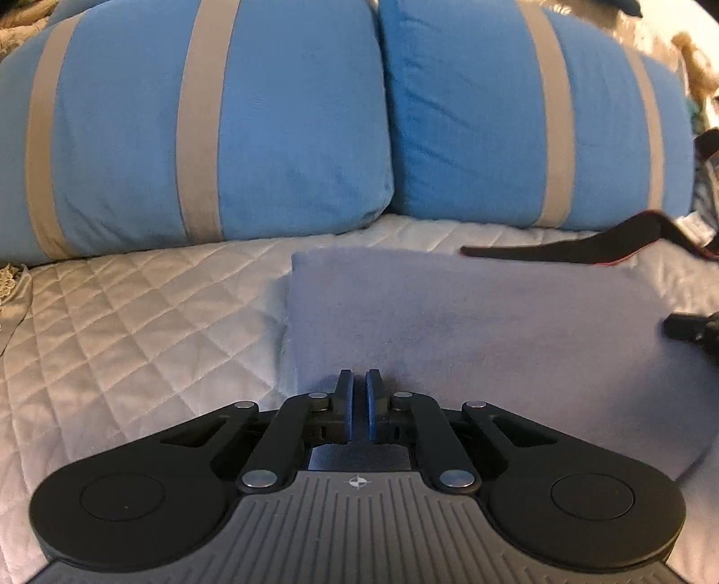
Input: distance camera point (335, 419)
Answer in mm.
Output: roughly 95 millimeters
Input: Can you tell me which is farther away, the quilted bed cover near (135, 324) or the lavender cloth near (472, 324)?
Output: the quilted bed cover
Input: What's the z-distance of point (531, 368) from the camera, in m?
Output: roughly 0.148 meters
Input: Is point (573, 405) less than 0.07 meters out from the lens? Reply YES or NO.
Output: NO
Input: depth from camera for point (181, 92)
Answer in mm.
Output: roughly 254 millimeters
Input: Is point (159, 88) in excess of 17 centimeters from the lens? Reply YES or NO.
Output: YES
